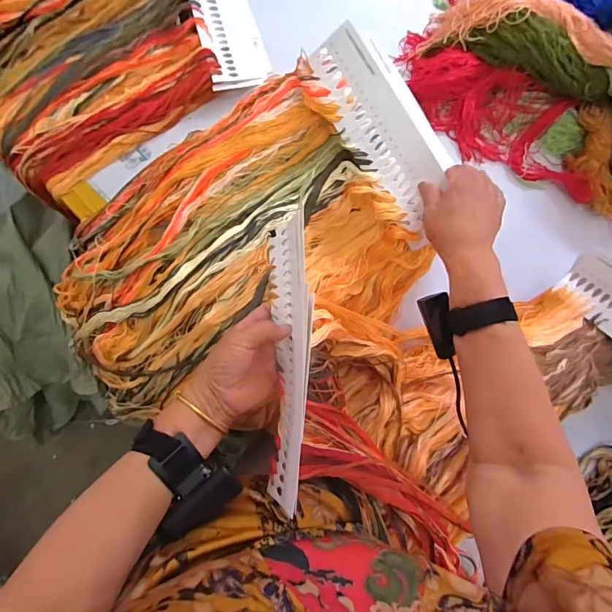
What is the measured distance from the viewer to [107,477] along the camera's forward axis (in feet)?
1.07

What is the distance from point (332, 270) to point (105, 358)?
309 millimetres

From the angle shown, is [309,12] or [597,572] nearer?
[597,572]

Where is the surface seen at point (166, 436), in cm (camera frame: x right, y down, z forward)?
(-11.8, 11.1, 34.5)

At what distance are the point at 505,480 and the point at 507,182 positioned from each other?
476mm

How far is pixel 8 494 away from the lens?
1.19 metres

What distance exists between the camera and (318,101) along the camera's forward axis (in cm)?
49.1

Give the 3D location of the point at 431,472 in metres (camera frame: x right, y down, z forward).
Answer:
(0.166, 0.219, 0.533)

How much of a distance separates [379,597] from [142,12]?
76.4cm

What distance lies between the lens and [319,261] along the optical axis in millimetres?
533

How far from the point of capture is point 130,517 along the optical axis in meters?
0.32

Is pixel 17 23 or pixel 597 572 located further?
pixel 17 23

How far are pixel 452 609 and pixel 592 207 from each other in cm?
61.7

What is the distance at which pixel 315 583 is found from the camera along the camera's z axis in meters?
0.26

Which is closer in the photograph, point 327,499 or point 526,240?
point 327,499

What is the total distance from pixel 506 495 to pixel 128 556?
1.016 feet

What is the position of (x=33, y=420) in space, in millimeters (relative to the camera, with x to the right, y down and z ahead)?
(-751, 315, 1119)

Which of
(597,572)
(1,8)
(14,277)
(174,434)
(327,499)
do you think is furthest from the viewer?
(14,277)

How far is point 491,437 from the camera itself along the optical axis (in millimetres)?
365

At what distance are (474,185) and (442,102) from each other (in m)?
0.27

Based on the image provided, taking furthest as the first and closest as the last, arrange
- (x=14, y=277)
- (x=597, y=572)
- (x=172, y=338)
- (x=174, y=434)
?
(x=14, y=277), (x=172, y=338), (x=174, y=434), (x=597, y=572)

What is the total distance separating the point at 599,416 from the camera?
648mm

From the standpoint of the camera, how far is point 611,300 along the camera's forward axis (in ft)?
1.71
